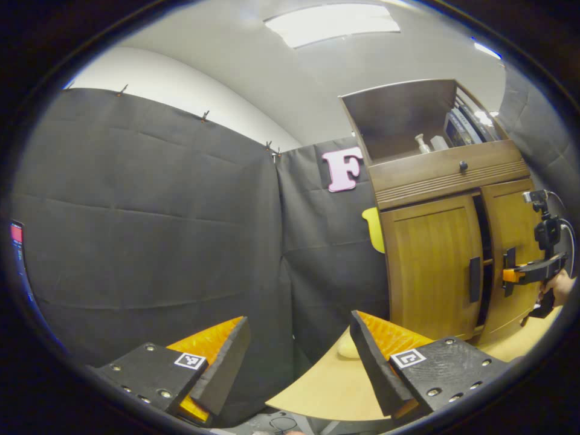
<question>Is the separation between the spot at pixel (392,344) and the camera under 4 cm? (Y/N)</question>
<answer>N</answer>
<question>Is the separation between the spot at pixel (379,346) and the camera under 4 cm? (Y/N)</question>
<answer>N</answer>
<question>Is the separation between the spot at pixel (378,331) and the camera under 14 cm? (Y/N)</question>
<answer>Y</answer>
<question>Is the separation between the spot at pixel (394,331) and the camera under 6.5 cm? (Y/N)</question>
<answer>N</answer>
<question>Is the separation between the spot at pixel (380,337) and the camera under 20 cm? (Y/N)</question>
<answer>Y</answer>
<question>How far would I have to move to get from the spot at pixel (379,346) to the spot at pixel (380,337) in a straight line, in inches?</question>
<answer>about 0.4 in</answer>
